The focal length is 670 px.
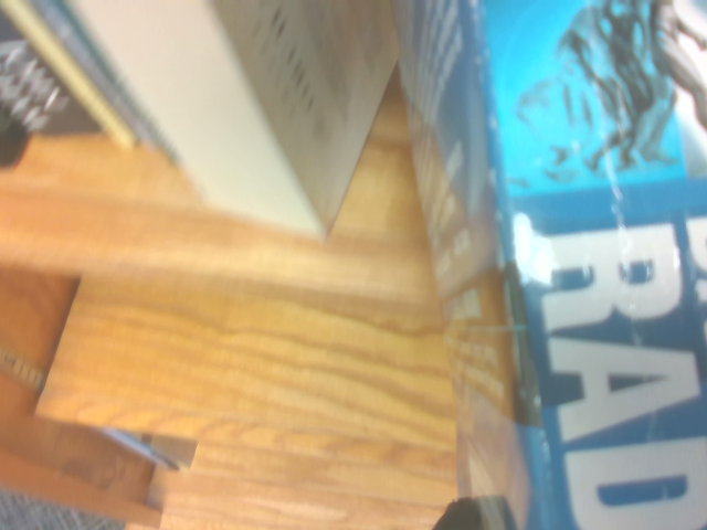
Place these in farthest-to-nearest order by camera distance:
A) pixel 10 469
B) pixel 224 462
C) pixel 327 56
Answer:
1. pixel 224 462
2. pixel 10 469
3. pixel 327 56

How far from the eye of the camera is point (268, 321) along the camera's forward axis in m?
0.559

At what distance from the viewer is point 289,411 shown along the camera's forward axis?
0.528 meters

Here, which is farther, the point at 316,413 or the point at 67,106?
the point at 316,413

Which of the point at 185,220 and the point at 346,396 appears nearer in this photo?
the point at 185,220

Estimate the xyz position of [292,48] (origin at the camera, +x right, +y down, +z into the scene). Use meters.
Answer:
(-0.015, -0.051, 0.162)

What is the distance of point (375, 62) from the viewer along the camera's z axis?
21.7 centimetres

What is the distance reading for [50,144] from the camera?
0.225 m

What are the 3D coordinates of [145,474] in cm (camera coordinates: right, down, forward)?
(-25.9, 26.8, 83.5)

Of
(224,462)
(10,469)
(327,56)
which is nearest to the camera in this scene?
(327,56)

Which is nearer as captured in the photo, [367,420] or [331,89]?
[331,89]

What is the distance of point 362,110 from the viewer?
0.713 feet

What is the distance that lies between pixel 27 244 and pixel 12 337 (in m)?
0.320

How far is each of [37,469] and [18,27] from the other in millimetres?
428

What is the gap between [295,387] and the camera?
536 millimetres

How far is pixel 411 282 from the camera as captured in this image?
20.8 centimetres

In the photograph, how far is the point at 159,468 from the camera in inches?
34.18

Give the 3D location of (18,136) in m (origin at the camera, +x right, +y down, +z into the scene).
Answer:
(-0.109, -0.039, 0.218)

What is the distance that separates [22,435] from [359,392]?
260 millimetres

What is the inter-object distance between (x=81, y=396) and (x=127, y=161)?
0.363 meters

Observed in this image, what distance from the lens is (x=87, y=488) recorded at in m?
0.619

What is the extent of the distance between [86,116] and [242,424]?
0.355 m

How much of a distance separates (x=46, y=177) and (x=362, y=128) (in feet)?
0.342
